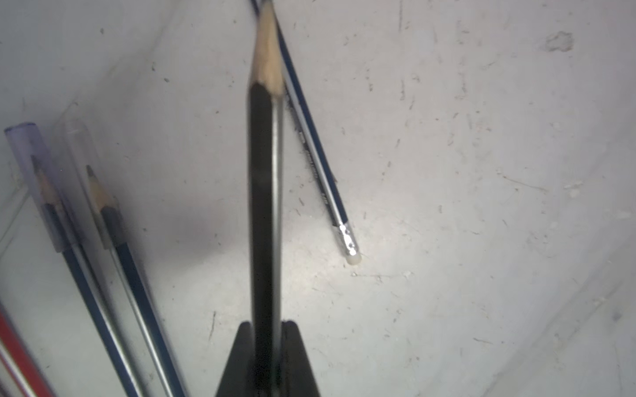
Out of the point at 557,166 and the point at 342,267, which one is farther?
the point at 557,166

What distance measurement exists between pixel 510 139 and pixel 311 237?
0.109m

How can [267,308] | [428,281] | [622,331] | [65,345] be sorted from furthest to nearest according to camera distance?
1. [622,331]
2. [428,281]
3. [65,345]
4. [267,308]

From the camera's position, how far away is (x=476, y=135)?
15.5 cm

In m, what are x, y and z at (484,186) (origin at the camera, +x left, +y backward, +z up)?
(-0.081, -0.163, 0.007)

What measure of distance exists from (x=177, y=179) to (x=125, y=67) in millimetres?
46

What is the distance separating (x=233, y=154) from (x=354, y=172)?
0.183 feet

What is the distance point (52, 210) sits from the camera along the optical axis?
10.2 cm

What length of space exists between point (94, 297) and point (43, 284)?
21 mm

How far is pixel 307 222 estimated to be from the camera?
0.454 ft

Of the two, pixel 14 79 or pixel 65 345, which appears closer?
pixel 14 79

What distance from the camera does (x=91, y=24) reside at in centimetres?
9.5

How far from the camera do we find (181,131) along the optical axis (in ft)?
0.372

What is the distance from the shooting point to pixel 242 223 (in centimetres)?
12.9

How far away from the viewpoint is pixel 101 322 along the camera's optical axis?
4.65 inches

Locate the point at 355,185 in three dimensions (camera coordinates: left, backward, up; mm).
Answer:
(-16, -142, 6)

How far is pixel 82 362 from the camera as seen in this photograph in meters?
0.122
